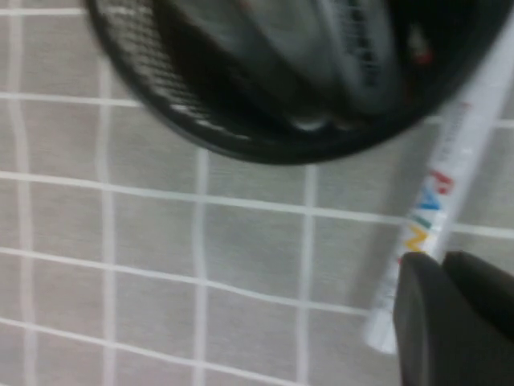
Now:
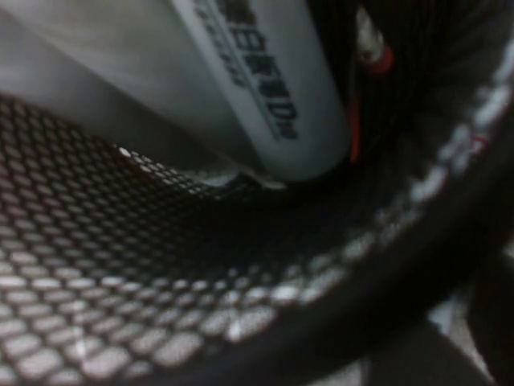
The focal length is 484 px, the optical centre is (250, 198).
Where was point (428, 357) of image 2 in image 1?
on the gripper
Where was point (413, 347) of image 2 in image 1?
on the gripper
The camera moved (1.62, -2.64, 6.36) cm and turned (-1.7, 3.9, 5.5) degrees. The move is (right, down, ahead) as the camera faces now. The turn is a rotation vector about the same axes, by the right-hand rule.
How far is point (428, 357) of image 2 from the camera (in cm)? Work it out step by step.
Match in image 1: it moves with the camera, so can't triangulate
Depth by eye ≈ 7.0 cm
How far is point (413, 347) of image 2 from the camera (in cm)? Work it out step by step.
Match in image 1: it moves with the camera, so can't triangulate
Depth by eye ≈ 7.3 cm
